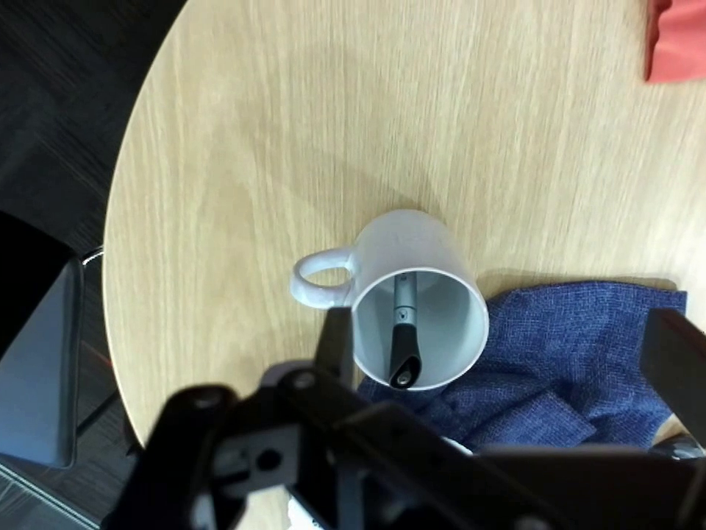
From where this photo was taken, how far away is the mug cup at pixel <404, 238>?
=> 35.5 cm
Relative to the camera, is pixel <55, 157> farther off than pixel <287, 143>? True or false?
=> true
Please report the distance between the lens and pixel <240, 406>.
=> 11.3 cm
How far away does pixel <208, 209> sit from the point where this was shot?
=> 42.3 cm
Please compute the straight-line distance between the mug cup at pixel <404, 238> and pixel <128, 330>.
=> 25.6 cm
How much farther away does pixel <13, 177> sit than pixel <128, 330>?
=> 71.2 cm
